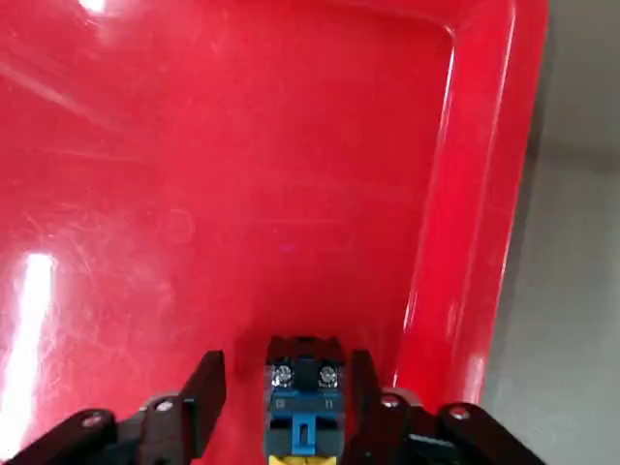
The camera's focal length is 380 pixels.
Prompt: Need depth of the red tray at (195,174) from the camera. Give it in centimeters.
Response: about 16.5 centimeters

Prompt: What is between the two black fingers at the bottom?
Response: It is a small black and blue block with two metal screws and a yellow part at the bottom.

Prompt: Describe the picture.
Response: A black two-fingered gripper is around a small black, blue and yellow component over a shiny red tray, with a grey surface to the right.

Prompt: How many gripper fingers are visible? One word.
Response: Two

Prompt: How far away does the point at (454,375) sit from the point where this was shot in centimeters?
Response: about 14.2 centimeters

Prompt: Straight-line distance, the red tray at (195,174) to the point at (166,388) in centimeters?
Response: about 9.5 centimeters

